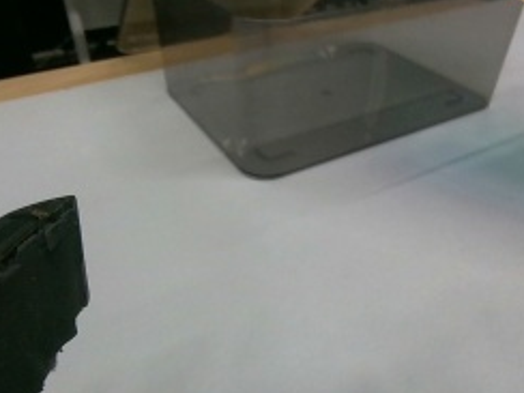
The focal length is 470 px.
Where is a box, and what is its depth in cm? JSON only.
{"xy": [336, 44], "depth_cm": 25.7}
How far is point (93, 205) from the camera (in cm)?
27.4
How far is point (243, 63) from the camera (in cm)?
24.8
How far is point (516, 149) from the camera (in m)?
0.324
